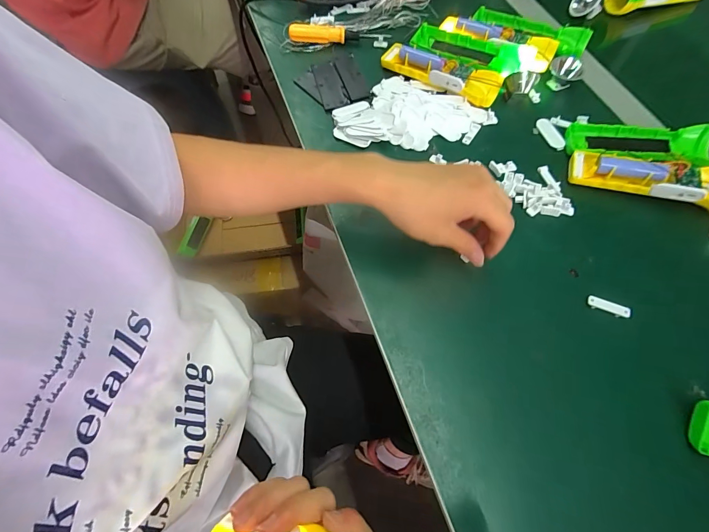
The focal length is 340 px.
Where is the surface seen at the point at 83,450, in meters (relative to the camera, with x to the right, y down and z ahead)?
(-0.161, 0.109, 0.201)

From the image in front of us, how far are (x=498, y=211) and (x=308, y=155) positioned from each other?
0.174 metres

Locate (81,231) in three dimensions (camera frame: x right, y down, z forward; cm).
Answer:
(-14.8, -1.9, 18.4)

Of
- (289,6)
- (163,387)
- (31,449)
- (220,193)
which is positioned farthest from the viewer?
(289,6)

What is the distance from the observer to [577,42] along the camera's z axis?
1.574ft

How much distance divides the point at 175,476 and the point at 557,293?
384 mm

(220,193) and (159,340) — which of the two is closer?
(159,340)

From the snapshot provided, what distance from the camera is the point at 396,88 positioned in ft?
1.517

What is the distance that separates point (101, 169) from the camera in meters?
0.220

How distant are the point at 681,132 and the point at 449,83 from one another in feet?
0.917

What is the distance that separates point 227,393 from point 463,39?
541 mm

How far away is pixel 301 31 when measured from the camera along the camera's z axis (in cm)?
50.4

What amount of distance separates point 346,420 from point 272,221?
621 millimetres

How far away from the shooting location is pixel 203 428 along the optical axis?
0.904 ft

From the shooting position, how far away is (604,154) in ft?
1.257

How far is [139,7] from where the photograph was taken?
78.5cm

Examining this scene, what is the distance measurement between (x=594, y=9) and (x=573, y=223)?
417 millimetres

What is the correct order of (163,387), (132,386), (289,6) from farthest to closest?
1. (289,6)
2. (163,387)
3. (132,386)

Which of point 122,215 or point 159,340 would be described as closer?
point 122,215

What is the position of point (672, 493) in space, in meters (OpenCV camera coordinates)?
(0.262, 0.187, 0.279)

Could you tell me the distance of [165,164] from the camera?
292 millimetres

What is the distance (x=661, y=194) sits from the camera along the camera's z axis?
368mm
